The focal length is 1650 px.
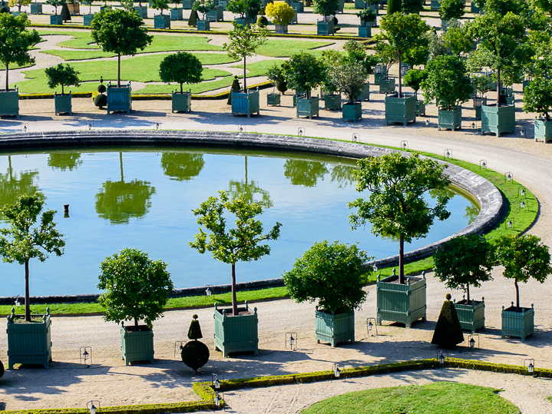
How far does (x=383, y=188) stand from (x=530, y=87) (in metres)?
19.2

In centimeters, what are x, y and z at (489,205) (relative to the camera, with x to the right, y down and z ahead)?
(607, -5, 4717)

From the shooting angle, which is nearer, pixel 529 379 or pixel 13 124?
pixel 529 379

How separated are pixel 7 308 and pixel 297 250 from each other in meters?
8.96

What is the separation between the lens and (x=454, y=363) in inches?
1359

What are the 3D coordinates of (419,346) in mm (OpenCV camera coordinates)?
(3129, 3034, 36144)

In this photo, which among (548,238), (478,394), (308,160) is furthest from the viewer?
(308,160)

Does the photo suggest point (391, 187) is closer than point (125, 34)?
Yes

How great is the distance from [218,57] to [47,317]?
135ft

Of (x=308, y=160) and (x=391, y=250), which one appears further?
(x=308, y=160)

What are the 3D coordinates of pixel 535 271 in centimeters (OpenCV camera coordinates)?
(577, 144, 3697)

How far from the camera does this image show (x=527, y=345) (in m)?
36.0

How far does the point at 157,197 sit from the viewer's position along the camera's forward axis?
51510mm

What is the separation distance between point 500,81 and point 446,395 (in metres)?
28.3

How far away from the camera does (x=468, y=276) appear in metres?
37.0

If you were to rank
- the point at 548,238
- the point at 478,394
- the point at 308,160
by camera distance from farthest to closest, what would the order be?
1. the point at 308,160
2. the point at 548,238
3. the point at 478,394

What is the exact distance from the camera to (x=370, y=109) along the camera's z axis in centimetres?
6323

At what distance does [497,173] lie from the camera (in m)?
51.4

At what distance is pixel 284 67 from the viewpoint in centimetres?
6303

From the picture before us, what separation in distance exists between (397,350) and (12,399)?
8495 millimetres

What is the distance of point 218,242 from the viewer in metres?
36.9

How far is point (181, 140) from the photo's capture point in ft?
192

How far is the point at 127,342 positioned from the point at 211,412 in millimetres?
3906
